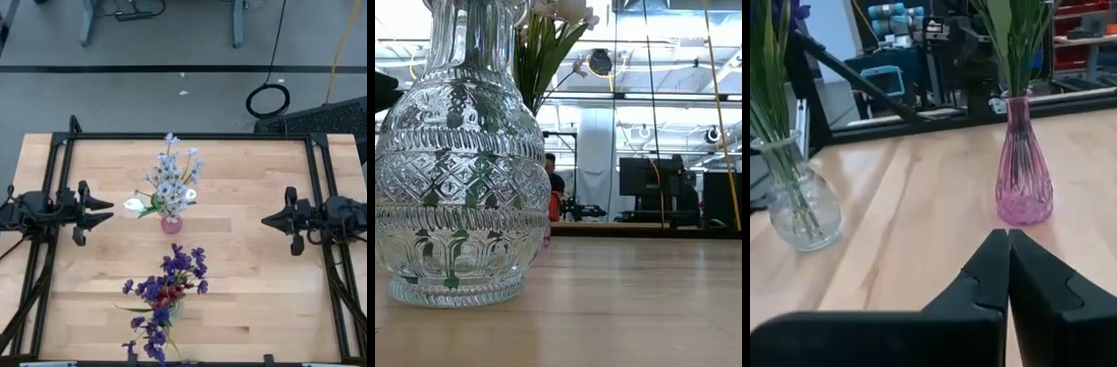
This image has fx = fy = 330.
line length the pink vase at pixel column 1022, row 162 to the surface at column 921, row 141 (centimeters): 37.1
the pink vase at pixel column 1022, row 162 or the surface at column 921, row 141 in front: pink vase at pixel column 1022, row 162
range to the surface at column 1031, row 327 (centimeters): 7.3
the surface at column 899, row 281 distance from viewpoint (centimeters): 32.9
depth of the surface at column 812, row 307 (centimeters): 32.3
